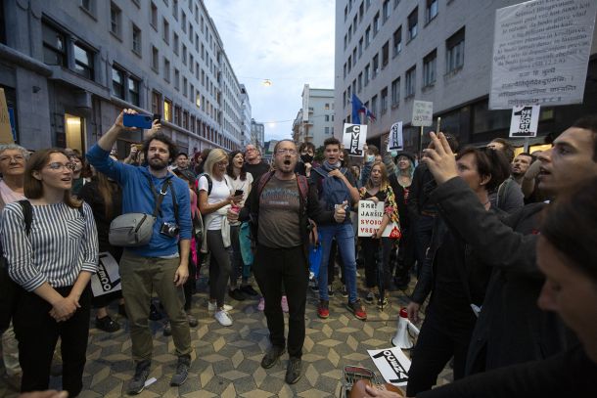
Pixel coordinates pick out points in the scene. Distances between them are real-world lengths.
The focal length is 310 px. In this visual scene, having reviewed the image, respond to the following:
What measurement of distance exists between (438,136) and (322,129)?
7842 cm

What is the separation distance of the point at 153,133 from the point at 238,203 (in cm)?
124

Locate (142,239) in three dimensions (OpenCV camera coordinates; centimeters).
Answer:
(-129, 33, 255)

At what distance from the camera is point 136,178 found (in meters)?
2.75

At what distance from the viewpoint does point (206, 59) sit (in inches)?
1454

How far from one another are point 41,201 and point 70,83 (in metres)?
11.3

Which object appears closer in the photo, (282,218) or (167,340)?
(282,218)

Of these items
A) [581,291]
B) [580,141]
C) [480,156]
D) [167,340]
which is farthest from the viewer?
[167,340]

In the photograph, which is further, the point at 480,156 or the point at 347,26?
the point at 347,26

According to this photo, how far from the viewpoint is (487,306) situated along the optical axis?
1.42 metres

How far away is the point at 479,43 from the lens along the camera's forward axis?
35.0ft

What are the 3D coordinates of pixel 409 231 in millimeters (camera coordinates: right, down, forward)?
(1810, 526, 5016)

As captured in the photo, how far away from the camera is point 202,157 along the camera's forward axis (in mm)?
6594

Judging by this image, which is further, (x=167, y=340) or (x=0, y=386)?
(x=167, y=340)

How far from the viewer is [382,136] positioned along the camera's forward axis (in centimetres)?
2147

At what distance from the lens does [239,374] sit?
9.70 feet

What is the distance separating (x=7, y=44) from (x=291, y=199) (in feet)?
35.8

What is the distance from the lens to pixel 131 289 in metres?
2.69

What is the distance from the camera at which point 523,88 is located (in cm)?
422

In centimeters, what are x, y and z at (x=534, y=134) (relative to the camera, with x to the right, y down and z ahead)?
(382, -104, 498)

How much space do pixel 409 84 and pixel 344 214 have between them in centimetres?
1654

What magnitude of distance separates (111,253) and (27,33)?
996 cm

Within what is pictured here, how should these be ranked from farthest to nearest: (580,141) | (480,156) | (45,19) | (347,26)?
1. (347,26)
2. (45,19)
3. (480,156)
4. (580,141)
